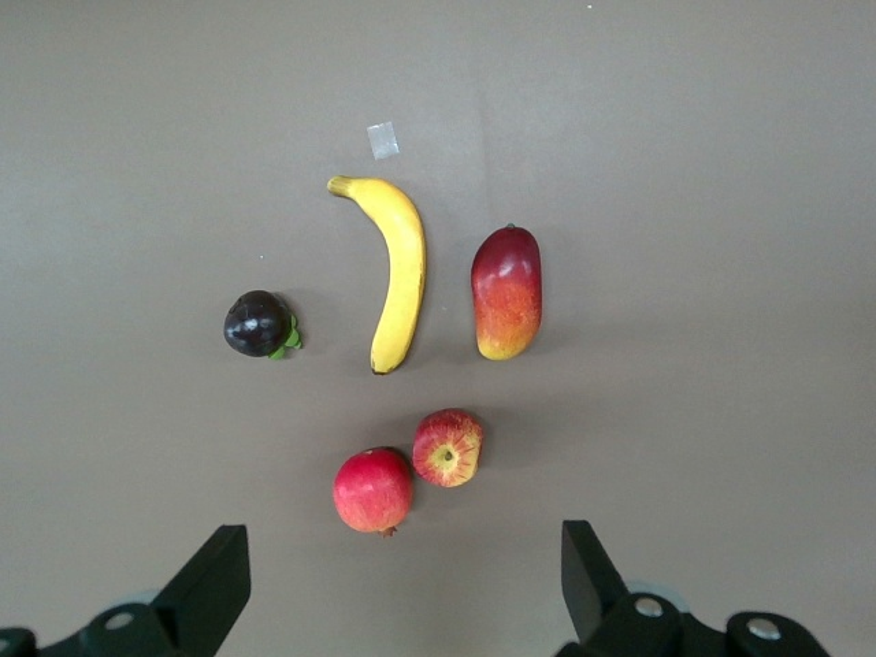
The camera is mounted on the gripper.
Query: If someone viewed this photo upside down, would the pomegranate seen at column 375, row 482 look lower than the banana to them?
Result: no
Query: If you had to nudge the banana into the gripper's reach, which direction, right or left, in the camera frame would you nudge it?
Result: right
Query: With y measured upward from the image's bottom edge, is the y of the pomegranate greater than the y of the small white tag seen at column 381, row 133?
Result: no
